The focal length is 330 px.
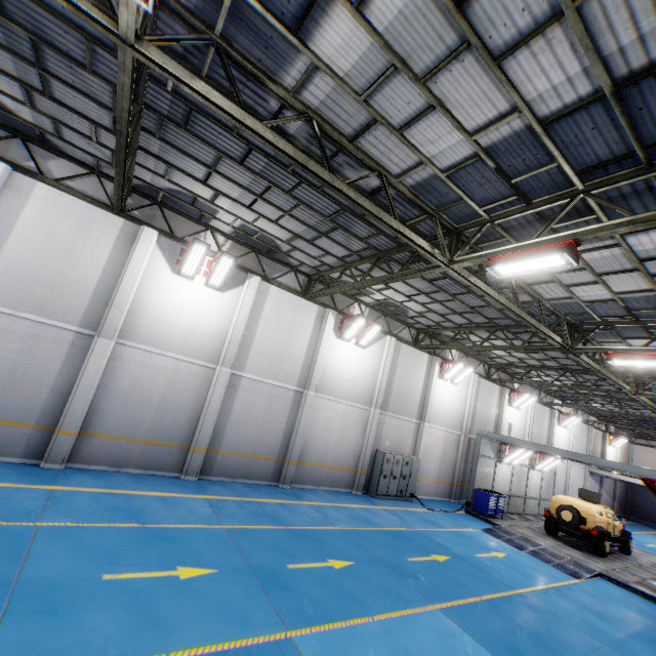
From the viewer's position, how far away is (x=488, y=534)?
14938 millimetres

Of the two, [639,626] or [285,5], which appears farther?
[639,626]

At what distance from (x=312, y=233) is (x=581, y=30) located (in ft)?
26.2

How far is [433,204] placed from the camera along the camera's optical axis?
8.12m

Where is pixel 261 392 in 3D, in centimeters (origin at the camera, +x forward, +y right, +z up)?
(1357, -274, -265)

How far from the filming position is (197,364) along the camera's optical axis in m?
12.2

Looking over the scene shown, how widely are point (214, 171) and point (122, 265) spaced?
4805 mm

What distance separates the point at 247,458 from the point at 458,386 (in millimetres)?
13959

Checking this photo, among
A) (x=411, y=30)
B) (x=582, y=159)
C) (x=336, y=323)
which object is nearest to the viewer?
(x=411, y=30)

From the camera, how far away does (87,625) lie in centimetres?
473

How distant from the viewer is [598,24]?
13.3 feet

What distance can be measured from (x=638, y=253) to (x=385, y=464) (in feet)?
42.3

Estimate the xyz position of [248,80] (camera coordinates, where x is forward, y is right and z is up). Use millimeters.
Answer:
(6086, -1474, 4593)

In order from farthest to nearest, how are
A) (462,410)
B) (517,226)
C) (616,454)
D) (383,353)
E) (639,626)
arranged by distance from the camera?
(616,454) → (462,410) → (383,353) → (639,626) → (517,226)

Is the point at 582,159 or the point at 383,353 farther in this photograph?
the point at 383,353

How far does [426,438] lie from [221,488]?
12032mm

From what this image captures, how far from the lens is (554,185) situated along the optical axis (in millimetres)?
6598

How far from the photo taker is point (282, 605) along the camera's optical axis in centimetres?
631

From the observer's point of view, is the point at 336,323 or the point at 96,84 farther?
the point at 336,323

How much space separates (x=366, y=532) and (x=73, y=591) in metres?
8.49

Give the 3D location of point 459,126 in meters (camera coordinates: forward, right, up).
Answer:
(5.80, 2.33, 3.56)

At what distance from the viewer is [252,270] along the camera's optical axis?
1359cm

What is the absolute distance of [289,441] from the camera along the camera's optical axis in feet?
46.6
